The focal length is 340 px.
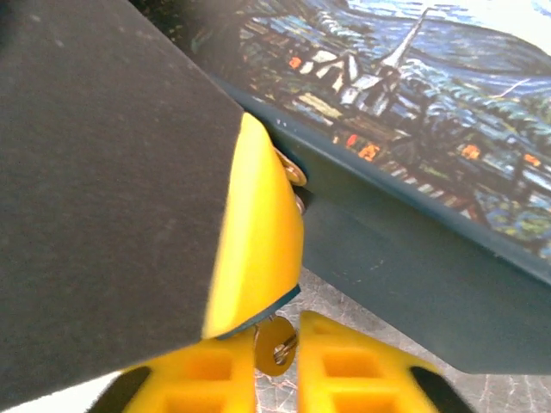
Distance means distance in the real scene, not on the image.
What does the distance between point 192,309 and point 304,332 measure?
0.037 meters

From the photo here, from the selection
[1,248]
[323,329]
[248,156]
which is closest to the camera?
[1,248]

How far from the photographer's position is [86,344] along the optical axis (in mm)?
41

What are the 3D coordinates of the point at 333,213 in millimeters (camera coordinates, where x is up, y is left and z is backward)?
(-3, -14, -87)

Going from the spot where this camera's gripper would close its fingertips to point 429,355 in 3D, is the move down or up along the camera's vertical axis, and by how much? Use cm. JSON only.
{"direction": "down", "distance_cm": 3.5}

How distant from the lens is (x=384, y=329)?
15.5 cm

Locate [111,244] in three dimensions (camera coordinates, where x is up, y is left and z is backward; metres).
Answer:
(-0.005, 0.022, -0.044)

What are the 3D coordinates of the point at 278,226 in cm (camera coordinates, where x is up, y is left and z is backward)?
(-0.4, 0.0, -6.4)

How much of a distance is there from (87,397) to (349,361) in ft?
0.416

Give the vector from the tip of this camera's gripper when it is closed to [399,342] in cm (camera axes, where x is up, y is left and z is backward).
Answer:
(-2.9, -5.5, -6.1)

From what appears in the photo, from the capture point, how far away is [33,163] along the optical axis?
3.9cm

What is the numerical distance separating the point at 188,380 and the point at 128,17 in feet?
0.200

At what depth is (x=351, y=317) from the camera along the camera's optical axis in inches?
6.10

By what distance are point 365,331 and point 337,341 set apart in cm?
8.9

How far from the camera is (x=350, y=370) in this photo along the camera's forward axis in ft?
0.241

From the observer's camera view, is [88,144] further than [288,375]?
No

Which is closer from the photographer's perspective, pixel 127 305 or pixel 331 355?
pixel 127 305

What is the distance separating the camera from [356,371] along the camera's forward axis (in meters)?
0.073

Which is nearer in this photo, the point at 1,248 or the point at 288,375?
the point at 1,248

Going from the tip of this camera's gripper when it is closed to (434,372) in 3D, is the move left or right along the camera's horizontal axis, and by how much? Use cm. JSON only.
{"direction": "right", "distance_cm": 2.9}

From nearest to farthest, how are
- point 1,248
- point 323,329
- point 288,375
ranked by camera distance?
1. point 1,248
2. point 323,329
3. point 288,375

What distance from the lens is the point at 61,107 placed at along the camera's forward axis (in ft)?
0.132

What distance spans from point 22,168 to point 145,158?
0.047 ft

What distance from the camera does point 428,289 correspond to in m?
0.089

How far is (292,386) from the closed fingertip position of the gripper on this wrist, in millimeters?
70

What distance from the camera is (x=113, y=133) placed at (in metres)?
0.045

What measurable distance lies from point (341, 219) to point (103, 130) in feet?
0.195
